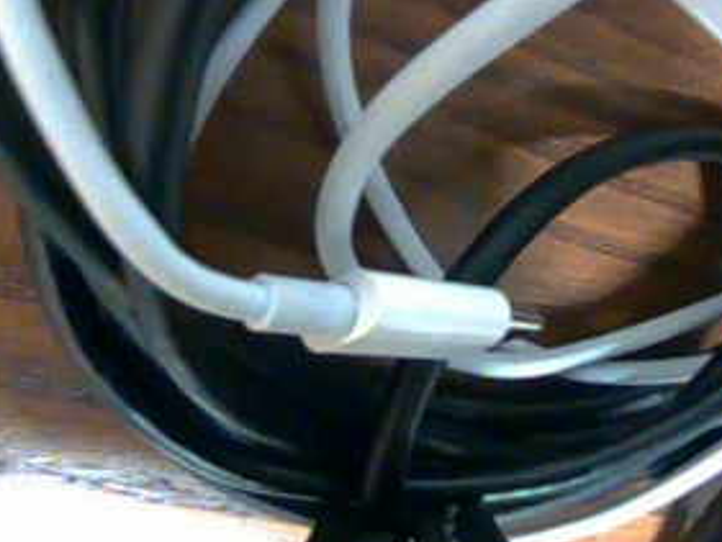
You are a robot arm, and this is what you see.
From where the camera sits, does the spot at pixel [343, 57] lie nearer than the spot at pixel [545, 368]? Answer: Yes.
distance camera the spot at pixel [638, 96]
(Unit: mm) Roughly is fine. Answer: 98 mm.
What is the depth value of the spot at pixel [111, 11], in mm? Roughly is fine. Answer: 68 mm.
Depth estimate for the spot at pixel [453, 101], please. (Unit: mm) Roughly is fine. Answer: 92 mm.
